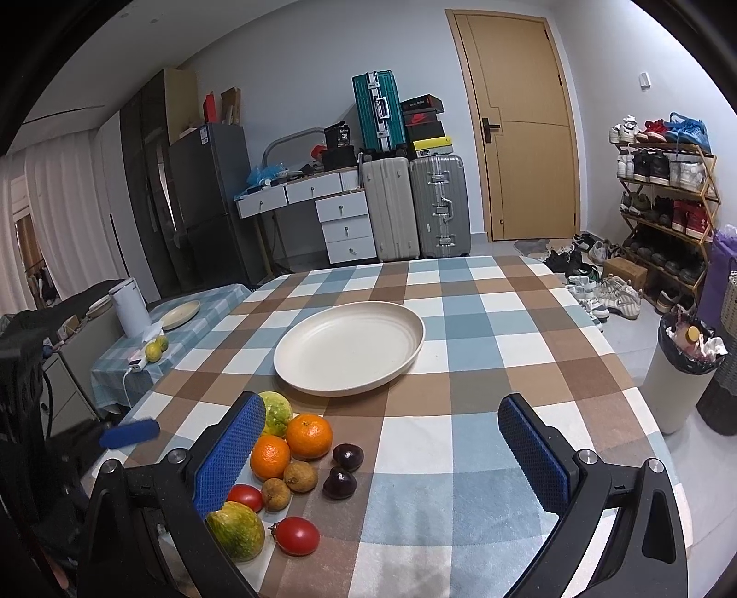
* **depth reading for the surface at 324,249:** 259.4 cm
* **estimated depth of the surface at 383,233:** 191.0 cm
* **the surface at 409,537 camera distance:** 16.0 cm
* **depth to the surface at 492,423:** 24.0 cm
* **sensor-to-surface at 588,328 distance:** 32.7 cm
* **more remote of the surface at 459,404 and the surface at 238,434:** The surface at 459,404
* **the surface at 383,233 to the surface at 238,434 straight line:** 193.0 cm
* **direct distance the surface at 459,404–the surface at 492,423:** 4.3 cm
